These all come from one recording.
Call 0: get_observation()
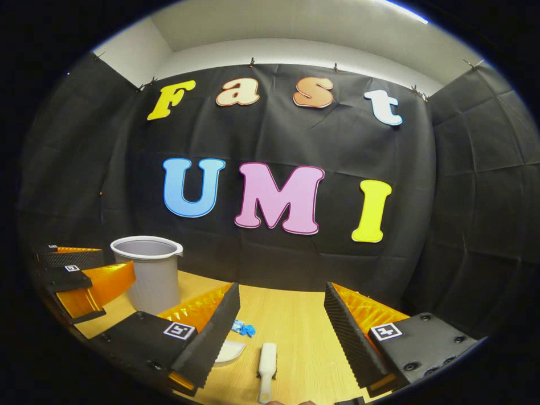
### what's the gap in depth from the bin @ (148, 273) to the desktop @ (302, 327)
~75 mm

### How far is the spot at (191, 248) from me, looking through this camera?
~658 mm

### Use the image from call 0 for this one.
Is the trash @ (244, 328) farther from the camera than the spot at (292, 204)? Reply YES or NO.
NO

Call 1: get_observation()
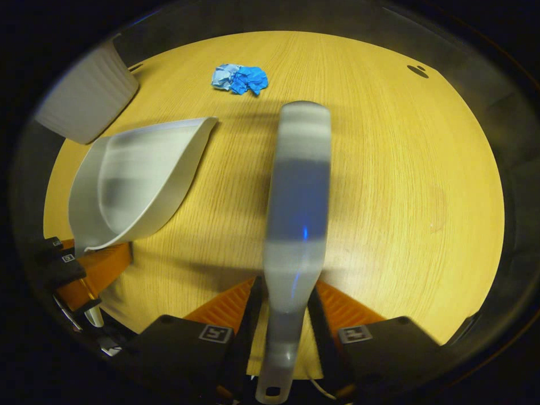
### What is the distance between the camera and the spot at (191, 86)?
~177 mm

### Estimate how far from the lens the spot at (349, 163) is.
~145 mm

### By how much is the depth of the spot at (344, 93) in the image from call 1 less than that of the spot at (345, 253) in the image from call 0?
463 mm

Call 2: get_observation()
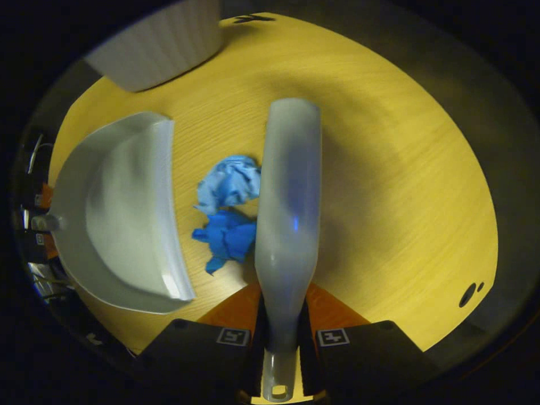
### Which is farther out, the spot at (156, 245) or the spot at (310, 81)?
The spot at (156, 245)

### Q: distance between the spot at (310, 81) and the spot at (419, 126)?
~117 mm

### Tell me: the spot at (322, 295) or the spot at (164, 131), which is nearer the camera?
The spot at (322, 295)

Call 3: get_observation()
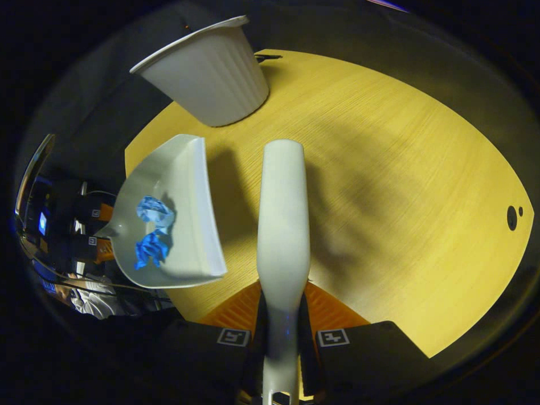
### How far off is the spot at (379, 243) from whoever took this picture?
~157 mm

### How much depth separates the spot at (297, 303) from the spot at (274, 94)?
~138 mm

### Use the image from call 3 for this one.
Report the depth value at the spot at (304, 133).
~203 mm

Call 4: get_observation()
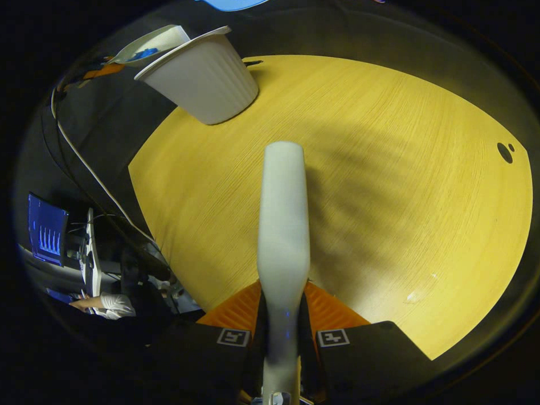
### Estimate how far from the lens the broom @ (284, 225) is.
~112 mm

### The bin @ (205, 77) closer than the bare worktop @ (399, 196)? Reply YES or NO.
NO

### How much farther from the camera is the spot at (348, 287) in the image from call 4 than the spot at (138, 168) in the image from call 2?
30 mm

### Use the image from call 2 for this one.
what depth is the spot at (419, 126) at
~118 mm

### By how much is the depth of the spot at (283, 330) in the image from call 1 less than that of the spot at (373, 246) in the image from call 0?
523 mm

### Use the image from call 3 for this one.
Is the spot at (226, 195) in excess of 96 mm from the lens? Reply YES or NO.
YES

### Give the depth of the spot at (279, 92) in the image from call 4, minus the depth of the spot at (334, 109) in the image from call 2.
190 mm

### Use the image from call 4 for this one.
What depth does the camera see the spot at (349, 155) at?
~223 mm

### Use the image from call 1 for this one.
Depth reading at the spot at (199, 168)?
~163 mm

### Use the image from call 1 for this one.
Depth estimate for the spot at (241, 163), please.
~158 mm

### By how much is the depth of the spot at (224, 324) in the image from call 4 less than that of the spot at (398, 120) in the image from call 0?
618 mm

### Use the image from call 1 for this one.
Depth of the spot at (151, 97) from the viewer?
~184 mm

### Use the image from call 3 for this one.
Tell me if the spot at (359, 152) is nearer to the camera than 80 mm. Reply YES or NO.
NO

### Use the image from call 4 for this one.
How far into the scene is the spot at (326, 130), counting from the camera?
~248 mm

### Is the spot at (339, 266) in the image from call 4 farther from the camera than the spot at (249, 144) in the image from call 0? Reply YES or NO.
NO

